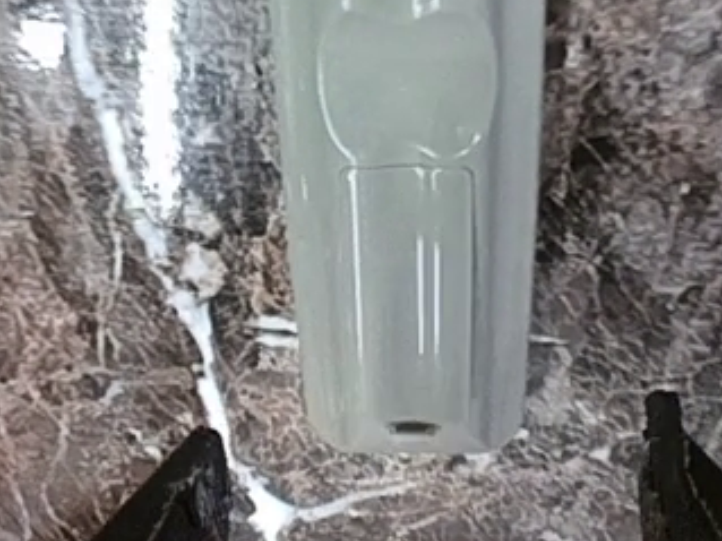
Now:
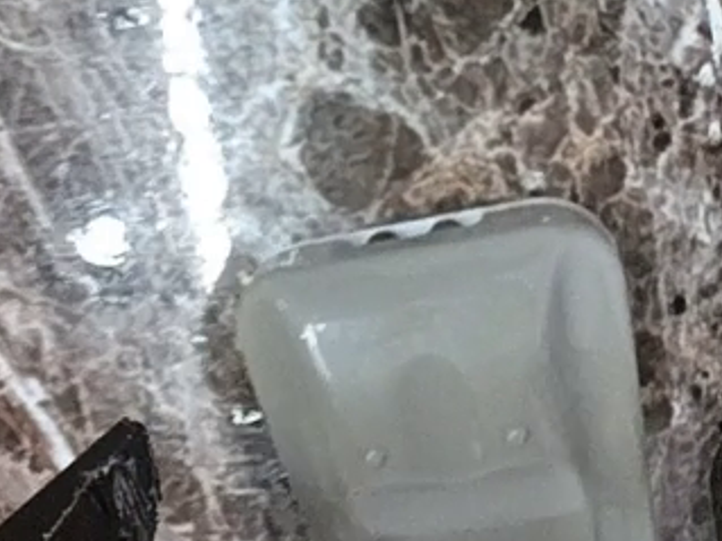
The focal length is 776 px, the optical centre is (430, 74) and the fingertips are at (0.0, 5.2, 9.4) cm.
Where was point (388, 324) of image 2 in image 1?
out of view
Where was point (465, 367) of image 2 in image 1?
out of view
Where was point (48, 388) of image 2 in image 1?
out of view
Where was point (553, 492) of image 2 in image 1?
[473, 42]
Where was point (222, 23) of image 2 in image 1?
out of view
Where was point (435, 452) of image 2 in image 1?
out of view
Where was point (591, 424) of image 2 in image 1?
out of view
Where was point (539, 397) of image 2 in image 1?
out of view
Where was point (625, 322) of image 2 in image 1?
out of view
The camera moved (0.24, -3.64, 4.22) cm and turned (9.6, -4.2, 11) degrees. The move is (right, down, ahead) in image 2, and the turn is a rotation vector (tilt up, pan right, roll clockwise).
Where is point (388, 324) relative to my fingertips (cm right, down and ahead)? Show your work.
Same point in image 1: out of view, so can't triangulate
Estimated depth ≈ 8.6 cm
Right of the camera = (x - centre x) · depth / focal length = (388 - 430) · 8.6 / 776 = -0.5 cm
Down from the camera = (y - centre y) · depth / focal length = (324 - 74) · 8.6 / 776 = 2.8 cm
Offset = (right, down, depth) - fingertips = (-0.5, 2.8, 8.6) - (0.0, 5.2, 9.4) = (-0.5, -2.4, -0.8) cm
If I closed now, would that point be between the fingertips? no
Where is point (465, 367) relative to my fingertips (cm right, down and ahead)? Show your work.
Same point in image 1: out of view, so can't triangulate
Estimated depth ≈ 8.5 cm
Right of the camera ≈ 0.4 cm
Down from the camera ≈ 3.4 cm
Offset = (right, down, depth) - fingertips = (0.4, 3.4, 8.5) - (0.0, 5.2, 9.4) = (0.4, -1.8, -0.9) cm
If I closed now, would that point be between the fingertips? no
